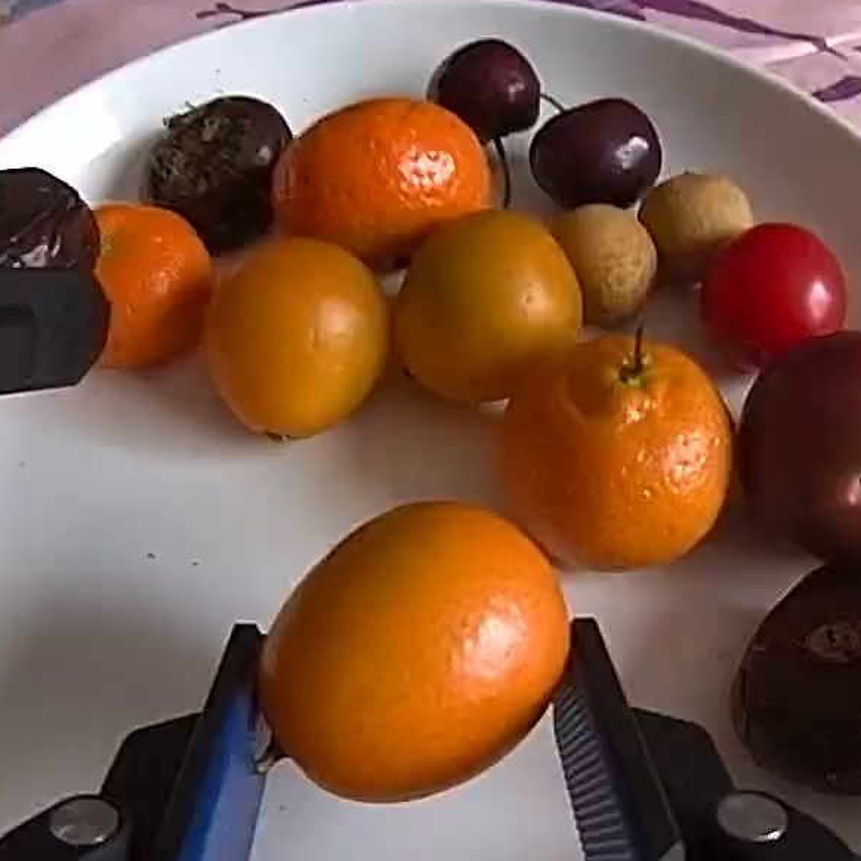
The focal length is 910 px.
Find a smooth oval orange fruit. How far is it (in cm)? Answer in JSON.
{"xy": [413, 657], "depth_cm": 9.9}
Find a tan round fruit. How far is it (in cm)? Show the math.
Location: (610, 250)
Endpoints: (589, 206), (633, 314)
Span in the image = √((633 - 589)² + (314 - 206)²) = 117 px
True span ≈ 2.4 cm
Distance = focal length · true span / span in the image = 910 · 2.4 / 117 = 18.7 cm
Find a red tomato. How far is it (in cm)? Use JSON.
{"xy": [774, 290], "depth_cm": 16.5}
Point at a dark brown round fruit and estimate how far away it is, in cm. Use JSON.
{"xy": [857, 691], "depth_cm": 11.8}
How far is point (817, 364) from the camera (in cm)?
14.1
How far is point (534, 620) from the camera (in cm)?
10.5
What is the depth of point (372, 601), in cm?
10.3
